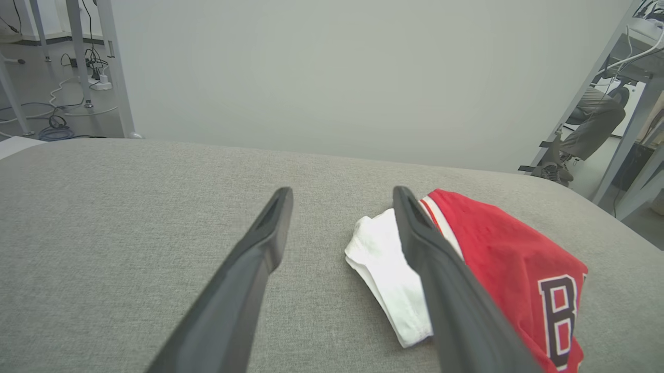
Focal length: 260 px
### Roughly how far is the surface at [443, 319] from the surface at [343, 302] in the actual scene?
roughly 6.8 in

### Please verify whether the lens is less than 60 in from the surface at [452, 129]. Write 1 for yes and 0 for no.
1

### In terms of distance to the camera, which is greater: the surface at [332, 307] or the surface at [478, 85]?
the surface at [478, 85]

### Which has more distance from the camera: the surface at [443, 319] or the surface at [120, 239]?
the surface at [120, 239]

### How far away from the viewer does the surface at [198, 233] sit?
roughly 9.7 in

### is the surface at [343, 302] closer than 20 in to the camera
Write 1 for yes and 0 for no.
1

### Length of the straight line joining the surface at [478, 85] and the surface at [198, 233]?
roughly 28.5 in

